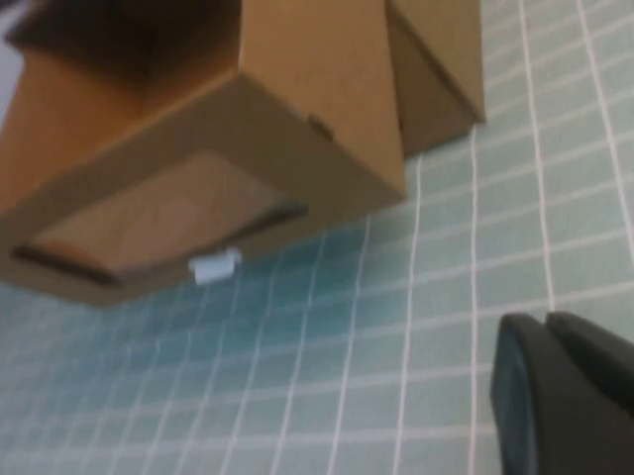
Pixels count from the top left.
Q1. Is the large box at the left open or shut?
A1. The large box is open.

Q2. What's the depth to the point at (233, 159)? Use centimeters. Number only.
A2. 27.4

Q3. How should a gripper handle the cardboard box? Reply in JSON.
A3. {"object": "cardboard box", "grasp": "pinch one wall at an open edge", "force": "gentle", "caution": "avoid crushing or bending the cardboard"}

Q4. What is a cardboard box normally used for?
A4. It is normally used for storing, packing or shipping things.

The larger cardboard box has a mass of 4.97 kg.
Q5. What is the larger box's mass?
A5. 4.97 kg

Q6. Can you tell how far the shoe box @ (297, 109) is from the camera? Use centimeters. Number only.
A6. 24.4

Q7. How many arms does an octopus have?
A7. An octopus has eight arms.

